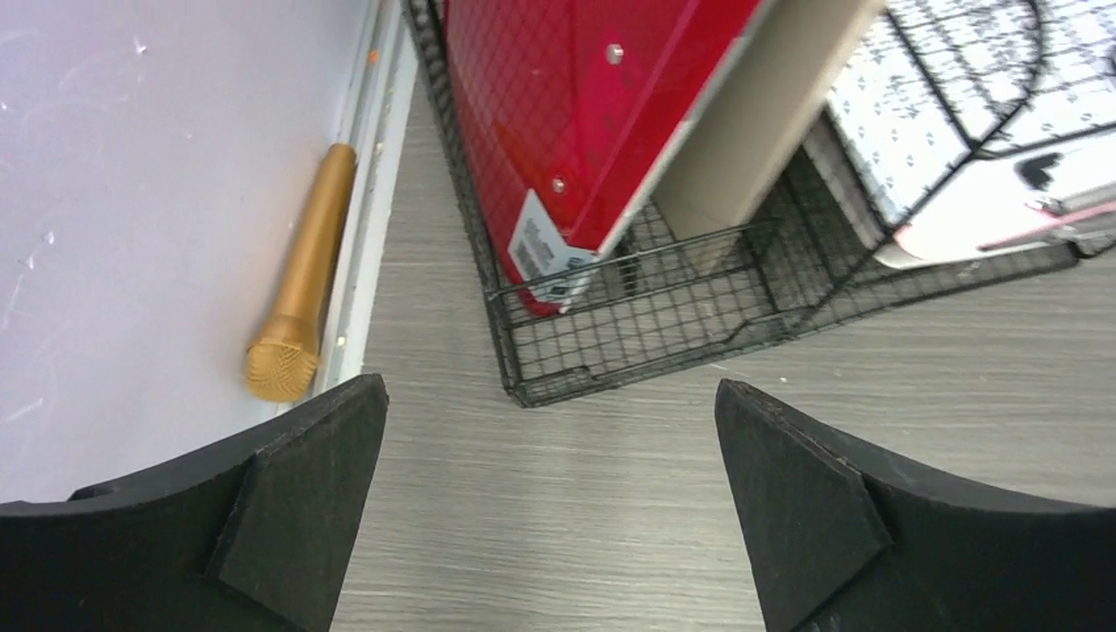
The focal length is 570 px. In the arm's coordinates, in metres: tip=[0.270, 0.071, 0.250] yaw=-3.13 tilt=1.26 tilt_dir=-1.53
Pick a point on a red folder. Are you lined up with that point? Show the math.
Red folder: pixel (578, 119)
Spot straight below the gripper: (581, 482)
Gap right in the image: about 0.008 m
Gap up in the image: about 0.151 m
Image right, in the arm's axes = (cos(yaw), sin(yaw)) = (cos(-3.13), sin(-3.13)) = (-1.000, -0.012)
Image up, in the arm's axes = (-sin(yaw), cos(yaw)) = (0.012, -1.000)
Move = gap right * image right + gap up * image up = 0.008 * (-1.000, -0.012) + 0.151 * (0.012, -1.000) = (-0.006, -0.151) m
Target = tip + move = (0.270, 0.071) + (-0.006, -0.151) = (0.264, -0.080) m
Length of the move = sqrt((-0.006)^2 + (-0.151)^2) = 0.151 m
Lined up (within 0.02 m)? 0.151 >= 0.02, so no
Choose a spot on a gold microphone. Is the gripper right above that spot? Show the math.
Gold microphone: pixel (295, 283)
Spot straight below the gripper: (581, 482)
Gap right in the image: about -0.211 m
Gap up in the image: about 0.144 m
Image right, in the arm's axes = (cos(yaw), sin(yaw)) = (cos(-3.13), sin(-3.13)) = (-1.000, -0.012)
Image up, in the arm's axes = (-sin(yaw), cos(yaw)) = (0.012, -1.000)
Move = gap right * image right + gap up * image up = -0.211 * (-1.000, -0.012) + 0.144 * (0.012, -1.000) = (0.213, -0.141) m
Target = tip + move = (0.270, 0.071) + (0.213, -0.141) = (0.483, -0.070) m
Length of the move = sqrt(0.213^2 + (-0.141)^2) = 0.255 m
Lined up (within 0.02 m)? 0.255 >= 0.02, so no
